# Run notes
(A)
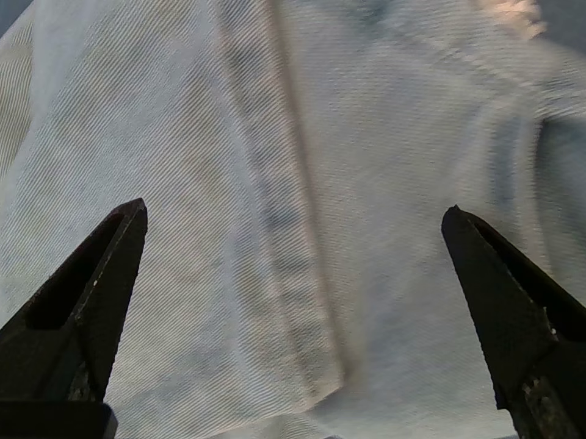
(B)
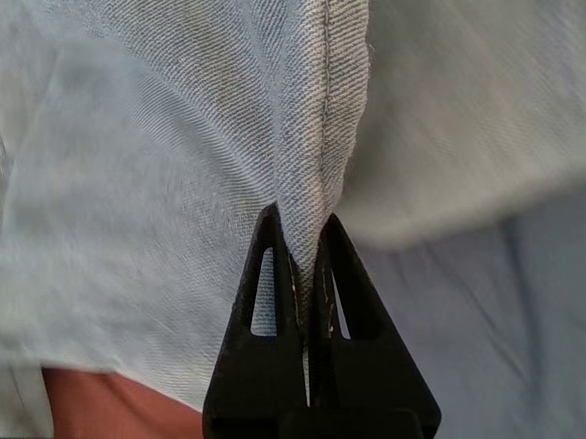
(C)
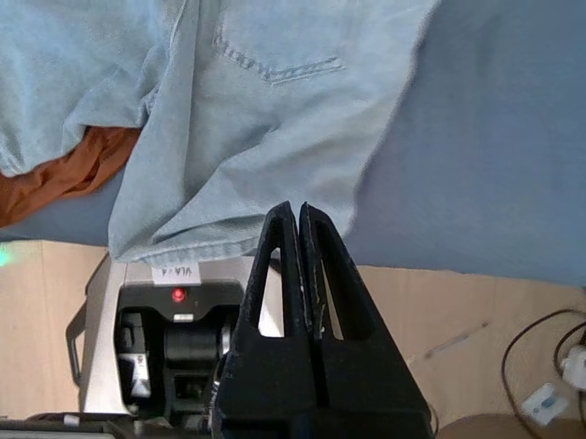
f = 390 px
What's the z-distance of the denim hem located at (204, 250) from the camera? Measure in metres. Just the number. 0.390
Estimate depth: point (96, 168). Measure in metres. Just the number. 0.421
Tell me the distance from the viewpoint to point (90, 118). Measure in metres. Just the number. 0.365
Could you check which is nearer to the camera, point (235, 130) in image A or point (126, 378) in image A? point (235, 130) in image A
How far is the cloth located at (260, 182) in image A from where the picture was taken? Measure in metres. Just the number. 0.155
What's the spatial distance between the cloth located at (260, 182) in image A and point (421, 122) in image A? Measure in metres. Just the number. 0.062
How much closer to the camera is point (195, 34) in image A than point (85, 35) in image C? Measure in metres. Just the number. 0.203
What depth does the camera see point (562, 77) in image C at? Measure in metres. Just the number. 0.358
